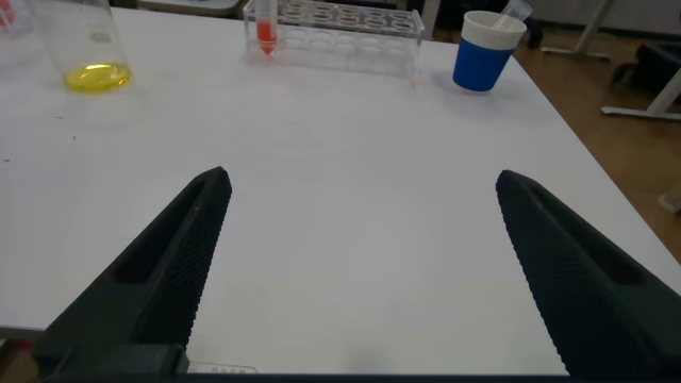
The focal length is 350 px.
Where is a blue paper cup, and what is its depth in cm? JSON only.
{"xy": [487, 44], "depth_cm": 43.0}
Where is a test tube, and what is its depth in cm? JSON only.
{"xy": [268, 27], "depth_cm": 46.2}
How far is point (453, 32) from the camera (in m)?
2.890
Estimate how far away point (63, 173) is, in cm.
30.8
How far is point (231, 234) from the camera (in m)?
0.278
